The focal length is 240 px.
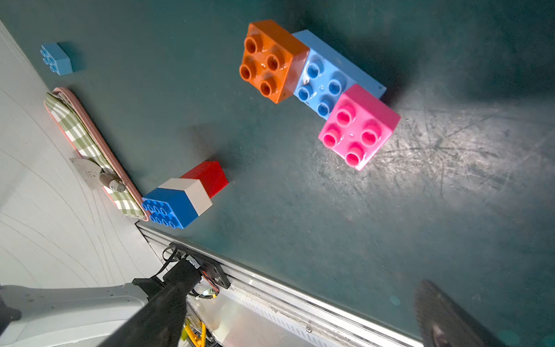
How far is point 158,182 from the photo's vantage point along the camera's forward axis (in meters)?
0.45

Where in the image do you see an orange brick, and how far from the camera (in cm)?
(273, 59), 13.3 cm

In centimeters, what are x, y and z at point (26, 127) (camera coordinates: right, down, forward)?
(-56.5, -9.7, 56.6)

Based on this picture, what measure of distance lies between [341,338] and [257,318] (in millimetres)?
226

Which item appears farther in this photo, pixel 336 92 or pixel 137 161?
pixel 137 161

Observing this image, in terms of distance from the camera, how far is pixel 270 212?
11.17 inches

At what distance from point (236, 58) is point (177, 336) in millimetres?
183

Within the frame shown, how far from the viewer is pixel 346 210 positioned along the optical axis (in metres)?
0.21

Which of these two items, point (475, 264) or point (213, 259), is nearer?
point (475, 264)

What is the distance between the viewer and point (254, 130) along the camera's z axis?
23.2 cm

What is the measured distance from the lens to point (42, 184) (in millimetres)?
596

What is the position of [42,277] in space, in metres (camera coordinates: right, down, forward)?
(-0.562, 0.233, 0.612)

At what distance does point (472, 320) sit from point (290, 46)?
0.14 m

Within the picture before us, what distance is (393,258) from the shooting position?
0.673ft

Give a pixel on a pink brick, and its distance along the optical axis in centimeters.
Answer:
(359, 126), 12.3 centimeters

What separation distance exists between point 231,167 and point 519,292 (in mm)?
269

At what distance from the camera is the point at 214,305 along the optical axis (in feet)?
2.20

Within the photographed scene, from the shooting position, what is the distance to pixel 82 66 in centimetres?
39.9

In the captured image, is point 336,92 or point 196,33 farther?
point 196,33

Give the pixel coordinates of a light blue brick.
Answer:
(332, 78)
